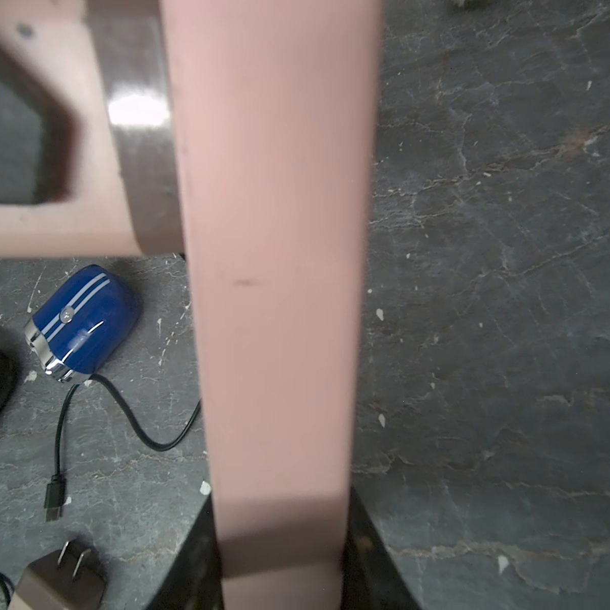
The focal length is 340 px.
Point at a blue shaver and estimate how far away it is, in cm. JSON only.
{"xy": [82, 323], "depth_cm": 21.2}
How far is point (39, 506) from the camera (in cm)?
22.6
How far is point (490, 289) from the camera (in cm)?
19.6
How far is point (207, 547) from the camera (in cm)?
7.5
